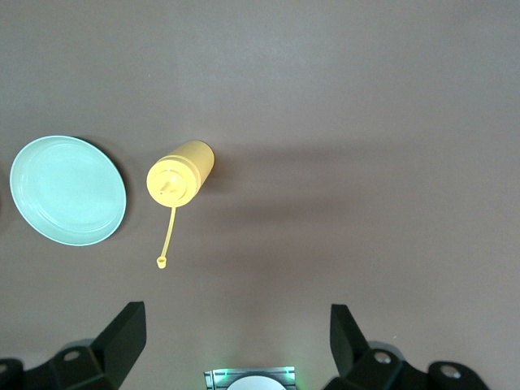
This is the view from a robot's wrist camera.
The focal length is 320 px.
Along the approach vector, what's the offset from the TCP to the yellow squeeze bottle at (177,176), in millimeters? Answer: Approx. 223 millimeters.
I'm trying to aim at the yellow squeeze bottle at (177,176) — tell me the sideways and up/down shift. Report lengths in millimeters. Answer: About 88 millimeters left and 58 millimeters up.
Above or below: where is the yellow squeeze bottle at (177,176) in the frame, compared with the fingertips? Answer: In the frame, the yellow squeeze bottle at (177,176) is above the fingertips.
